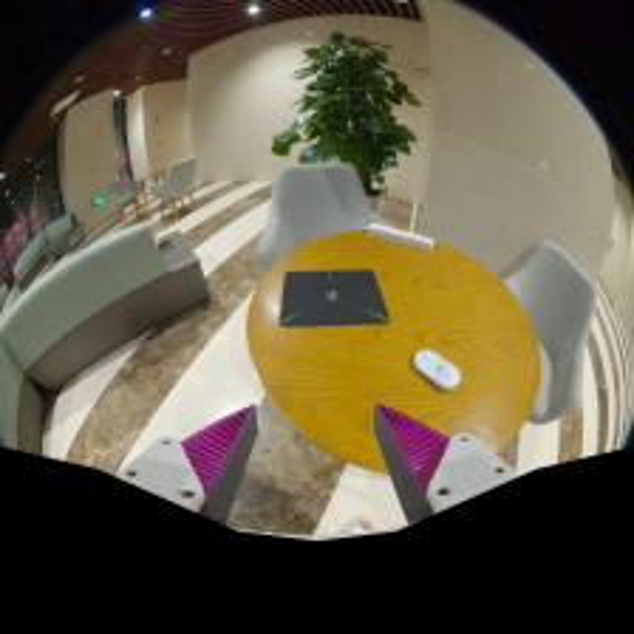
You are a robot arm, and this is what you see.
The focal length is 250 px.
measured depth of pixel 256,182	13 feet.
measured depth of pixel 360,222	4 feet.
measured depth of pixel 281,106	9 feet.
dist the white mouse at pixel 437,369 to pixel 360,222	4 feet.
